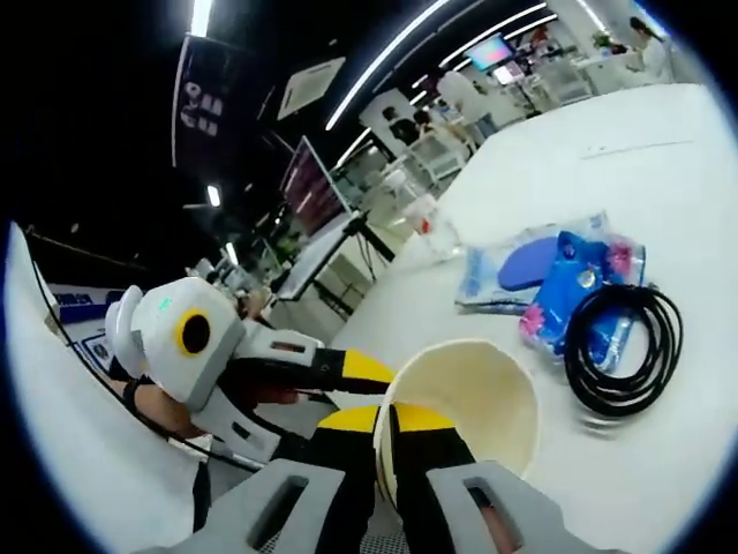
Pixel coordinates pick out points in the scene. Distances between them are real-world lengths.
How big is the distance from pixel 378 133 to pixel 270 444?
552.3cm

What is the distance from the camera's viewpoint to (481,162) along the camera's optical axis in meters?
0.70

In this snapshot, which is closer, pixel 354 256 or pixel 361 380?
pixel 361 380

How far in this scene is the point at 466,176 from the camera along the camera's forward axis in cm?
70.3

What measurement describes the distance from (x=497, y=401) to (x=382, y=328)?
0.32m

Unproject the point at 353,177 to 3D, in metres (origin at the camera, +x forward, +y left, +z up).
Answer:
(5.020, 0.610, 2.456)

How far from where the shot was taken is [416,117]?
2.22 m

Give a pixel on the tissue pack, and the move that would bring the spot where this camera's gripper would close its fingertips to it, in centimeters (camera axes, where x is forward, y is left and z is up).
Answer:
[578,283], offset (5.2, -18.0, 5.9)

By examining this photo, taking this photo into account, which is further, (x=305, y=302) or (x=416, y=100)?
(x=416, y=100)

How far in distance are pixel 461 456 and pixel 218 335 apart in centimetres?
14.3

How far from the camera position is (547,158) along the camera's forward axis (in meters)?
0.41

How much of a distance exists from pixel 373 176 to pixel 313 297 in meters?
3.51

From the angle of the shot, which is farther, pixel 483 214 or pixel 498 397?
pixel 483 214

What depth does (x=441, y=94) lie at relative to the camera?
224.5 cm

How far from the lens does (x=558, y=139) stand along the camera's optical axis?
1.388 feet

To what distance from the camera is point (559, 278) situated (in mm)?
201

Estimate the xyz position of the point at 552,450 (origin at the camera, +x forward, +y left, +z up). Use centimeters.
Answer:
(11.6, -12.8, -12.2)

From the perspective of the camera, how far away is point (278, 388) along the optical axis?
168mm
